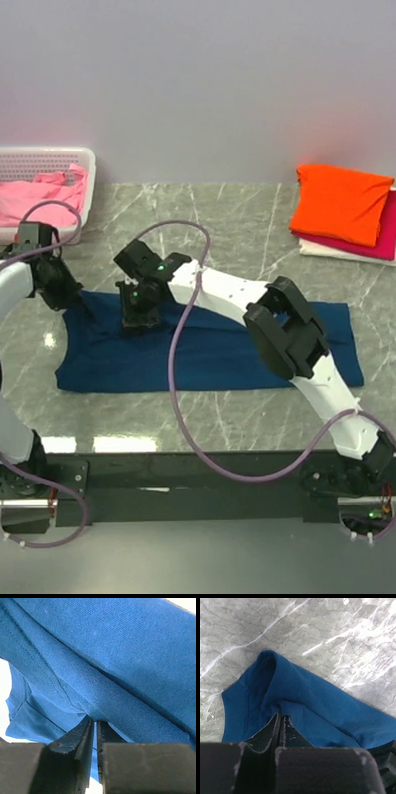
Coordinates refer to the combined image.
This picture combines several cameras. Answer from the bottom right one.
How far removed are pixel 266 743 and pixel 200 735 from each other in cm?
13.1

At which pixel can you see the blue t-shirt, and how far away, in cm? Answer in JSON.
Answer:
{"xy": [322, 708], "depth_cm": 19.8}

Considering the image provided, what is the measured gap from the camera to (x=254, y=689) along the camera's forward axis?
162 mm

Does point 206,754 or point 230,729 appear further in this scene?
point 230,729

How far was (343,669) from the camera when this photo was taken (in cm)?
20.1

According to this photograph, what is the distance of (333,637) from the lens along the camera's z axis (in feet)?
0.570

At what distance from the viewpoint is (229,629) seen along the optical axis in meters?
0.130

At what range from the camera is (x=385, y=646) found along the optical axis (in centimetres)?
21.0

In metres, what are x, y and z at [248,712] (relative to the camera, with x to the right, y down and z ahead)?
(-0.053, 0.017, 0.169)

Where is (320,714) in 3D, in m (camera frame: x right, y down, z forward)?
(0.028, 0.024, 0.202)

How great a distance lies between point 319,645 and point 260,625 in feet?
0.213

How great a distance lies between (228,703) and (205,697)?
0.022 m

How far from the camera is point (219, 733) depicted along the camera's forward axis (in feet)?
0.578

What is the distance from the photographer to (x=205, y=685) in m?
0.145

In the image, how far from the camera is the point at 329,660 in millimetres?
186

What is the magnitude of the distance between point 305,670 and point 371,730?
0.174 metres

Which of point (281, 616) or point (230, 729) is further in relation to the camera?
point (230, 729)

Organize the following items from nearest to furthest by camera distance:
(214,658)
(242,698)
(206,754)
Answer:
1. (206,754)
2. (214,658)
3. (242,698)
